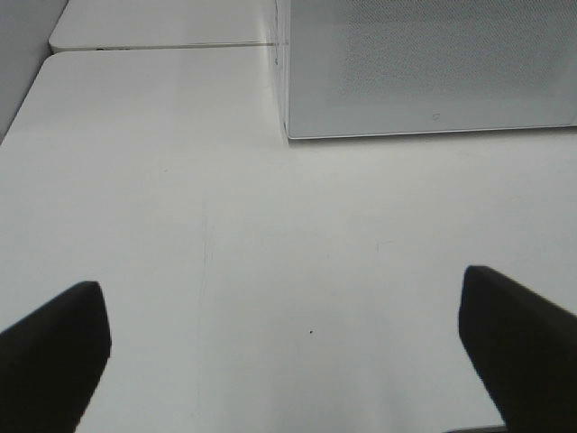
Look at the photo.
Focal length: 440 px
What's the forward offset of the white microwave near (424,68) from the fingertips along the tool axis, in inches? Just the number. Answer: 15.4
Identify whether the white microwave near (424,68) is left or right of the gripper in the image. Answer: right
